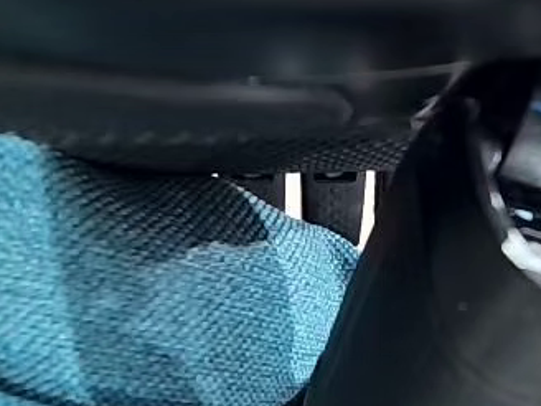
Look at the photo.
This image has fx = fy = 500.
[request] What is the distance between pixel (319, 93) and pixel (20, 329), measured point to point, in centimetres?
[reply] Around 5 cm.
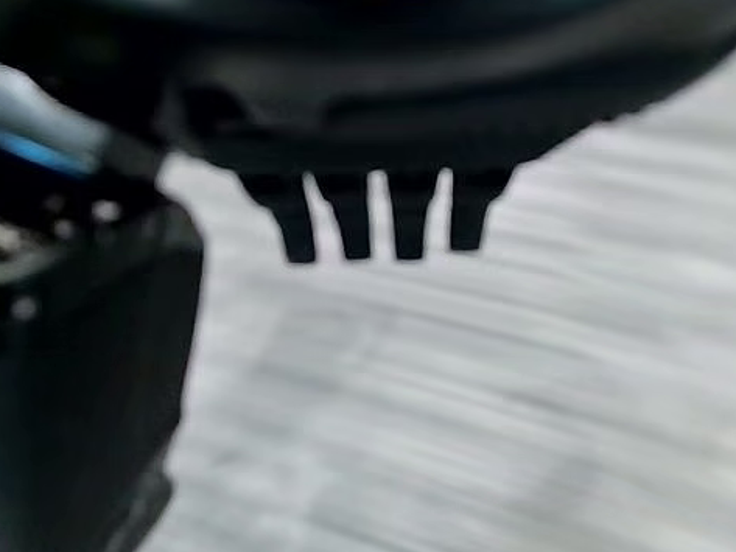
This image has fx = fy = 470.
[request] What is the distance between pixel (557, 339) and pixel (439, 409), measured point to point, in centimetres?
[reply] Around 16 cm.
